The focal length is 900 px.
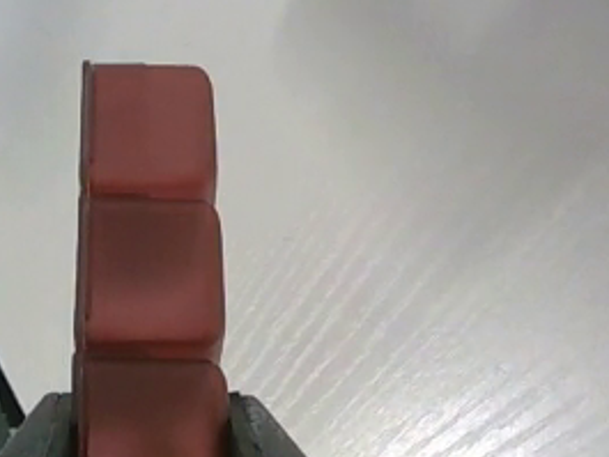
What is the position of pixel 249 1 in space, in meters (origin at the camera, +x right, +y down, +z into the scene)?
(-0.014, -0.056, 0.230)

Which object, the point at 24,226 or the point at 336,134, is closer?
the point at 336,134

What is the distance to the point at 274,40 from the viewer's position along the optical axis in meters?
0.23

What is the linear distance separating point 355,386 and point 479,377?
0.132ft

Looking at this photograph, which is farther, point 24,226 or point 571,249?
point 24,226

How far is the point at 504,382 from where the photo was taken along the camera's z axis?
196mm

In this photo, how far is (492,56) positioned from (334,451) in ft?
0.37

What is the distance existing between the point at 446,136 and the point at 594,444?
0.222ft

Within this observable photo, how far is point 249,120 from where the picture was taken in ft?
0.79

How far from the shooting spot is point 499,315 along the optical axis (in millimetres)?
193

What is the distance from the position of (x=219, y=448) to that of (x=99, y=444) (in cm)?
1.7

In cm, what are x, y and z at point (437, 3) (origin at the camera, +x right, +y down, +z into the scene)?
(2.6, -4.4, 18.9)

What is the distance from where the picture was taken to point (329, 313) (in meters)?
0.23

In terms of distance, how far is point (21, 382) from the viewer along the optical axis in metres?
0.40

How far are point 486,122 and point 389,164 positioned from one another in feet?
0.09

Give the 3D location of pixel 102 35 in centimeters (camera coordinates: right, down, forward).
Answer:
(-6.4, -6.1, 28.4)

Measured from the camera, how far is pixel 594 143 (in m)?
0.17

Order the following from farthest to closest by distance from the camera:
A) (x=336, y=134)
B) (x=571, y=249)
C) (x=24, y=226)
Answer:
(x=24, y=226) → (x=336, y=134) → (x=571, y=249)

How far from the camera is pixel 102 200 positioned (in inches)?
5.52

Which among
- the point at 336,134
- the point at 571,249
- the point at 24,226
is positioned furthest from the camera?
the point at 24,226

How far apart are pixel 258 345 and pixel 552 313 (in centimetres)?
9.7

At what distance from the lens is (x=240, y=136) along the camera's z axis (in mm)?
243
